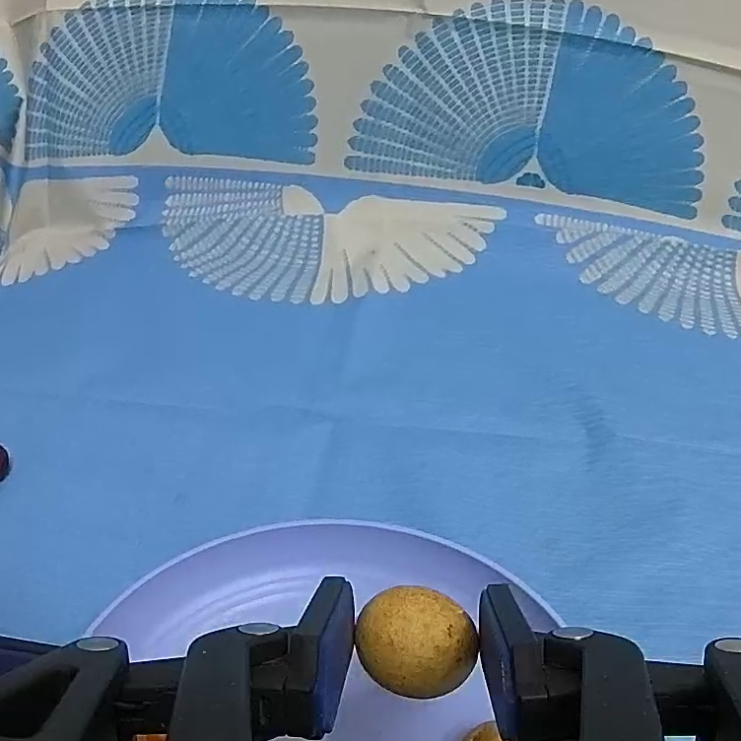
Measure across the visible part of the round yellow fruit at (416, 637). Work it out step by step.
Real span: about 2.1 cm
Opposite edges: (400, 694), (430, 589)
Span in the image = sqrt((430 - 400)^2 + (694 - 589)^2) = 109 px
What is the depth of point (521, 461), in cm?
36.9
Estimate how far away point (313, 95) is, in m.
0.537
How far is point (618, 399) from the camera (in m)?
0.405
